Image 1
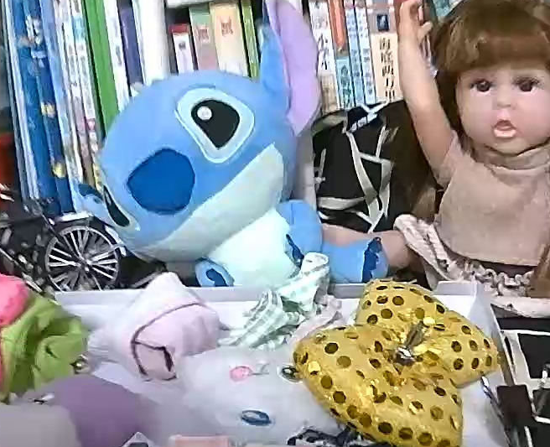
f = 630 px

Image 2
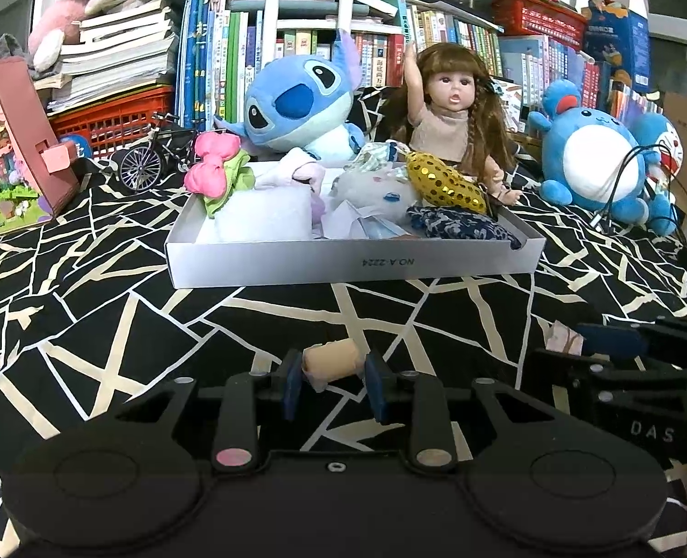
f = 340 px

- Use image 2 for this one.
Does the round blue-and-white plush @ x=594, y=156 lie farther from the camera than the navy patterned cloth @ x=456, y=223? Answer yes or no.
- Yes.
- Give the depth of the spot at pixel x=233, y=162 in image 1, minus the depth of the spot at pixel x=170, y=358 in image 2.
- 229mm.
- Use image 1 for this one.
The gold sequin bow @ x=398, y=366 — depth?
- 267mm.
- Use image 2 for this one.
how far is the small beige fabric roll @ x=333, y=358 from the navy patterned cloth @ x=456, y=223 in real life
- 159mm.
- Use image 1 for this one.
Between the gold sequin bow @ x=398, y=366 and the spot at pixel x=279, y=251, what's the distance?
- 167mm.
